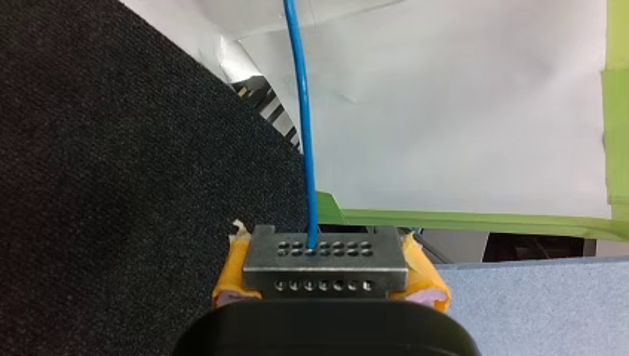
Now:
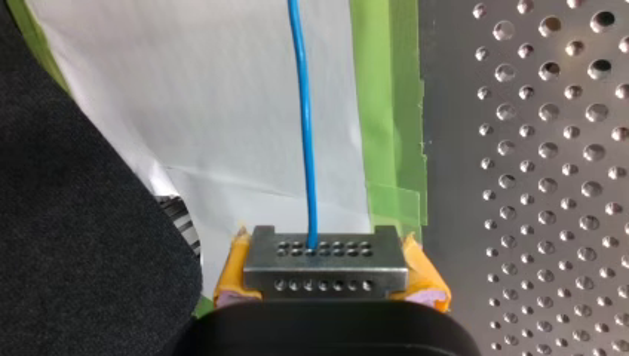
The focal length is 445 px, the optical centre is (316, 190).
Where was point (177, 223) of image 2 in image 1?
[264, 114]
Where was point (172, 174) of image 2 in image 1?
[248, 44]
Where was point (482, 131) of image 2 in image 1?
out of view
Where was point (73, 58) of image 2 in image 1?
out of view
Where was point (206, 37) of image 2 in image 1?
out of view
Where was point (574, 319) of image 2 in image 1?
out of view
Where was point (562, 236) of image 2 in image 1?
out of view
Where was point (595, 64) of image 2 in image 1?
out of view
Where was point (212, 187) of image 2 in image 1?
[311, 38]
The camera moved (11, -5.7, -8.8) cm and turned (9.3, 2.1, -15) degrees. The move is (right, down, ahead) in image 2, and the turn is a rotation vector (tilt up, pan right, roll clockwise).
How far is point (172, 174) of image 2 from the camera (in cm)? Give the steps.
Match in image 1: (248, 44)
Lens distortion: small
Corrected for the turn = (248, 44) rotated by (-9.3, -2.1, 15) degrees = (264, 105)
Parallax in x = 264 − 172 = 92 px
Pixels from centre = 264 − 316 = -52 px
Depth = (focal length × move right − pixels from centre × move ahead) ÷ parallax = (445 × 11 − (-52) × (-8.8)) ÷ 92 = (4895 − 457.6) ÷ 92 = 4437.4 ÷ 92 = 48.2 cm
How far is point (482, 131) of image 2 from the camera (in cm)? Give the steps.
Match in image 1: out of view, so can't triangulate
Estimated depth ≈ 24.1 cm
